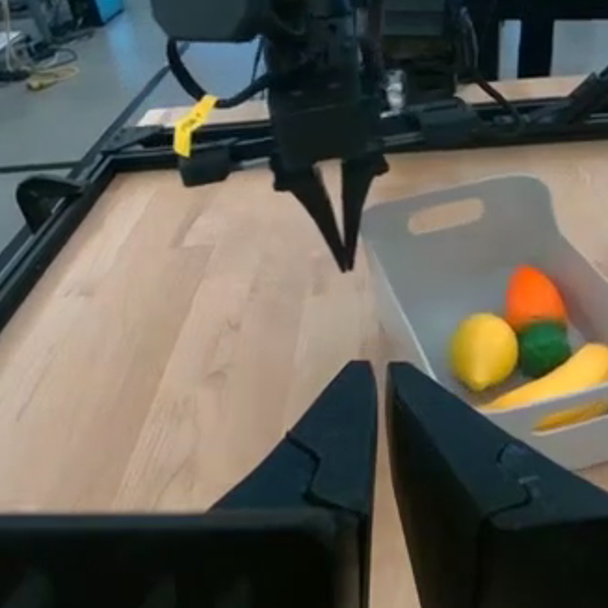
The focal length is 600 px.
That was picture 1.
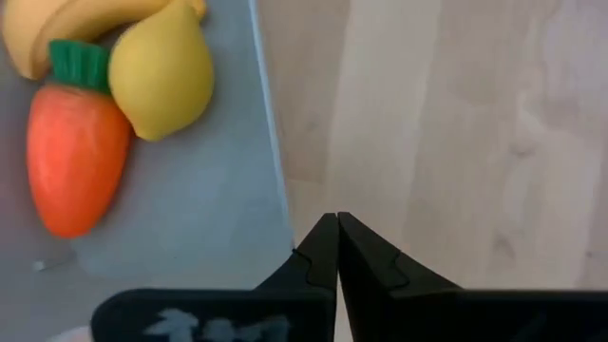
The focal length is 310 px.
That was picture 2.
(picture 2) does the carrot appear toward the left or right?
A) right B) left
B) left

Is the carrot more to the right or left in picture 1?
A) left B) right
B) right

